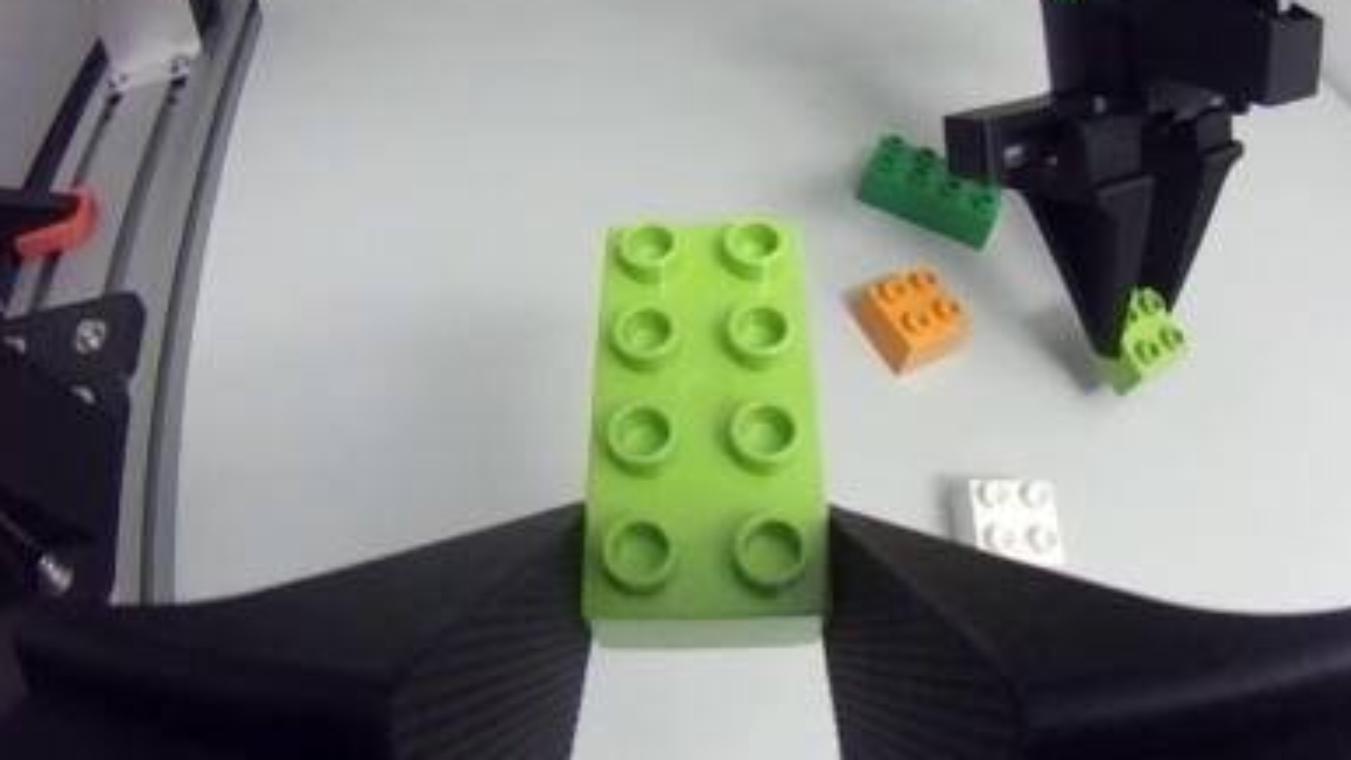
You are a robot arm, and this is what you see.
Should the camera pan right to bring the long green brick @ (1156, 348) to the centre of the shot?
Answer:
Yes
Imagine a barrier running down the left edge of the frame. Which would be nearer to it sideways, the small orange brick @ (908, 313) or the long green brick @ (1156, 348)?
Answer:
The small orange brick
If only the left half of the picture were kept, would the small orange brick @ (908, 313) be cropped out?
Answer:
Yes
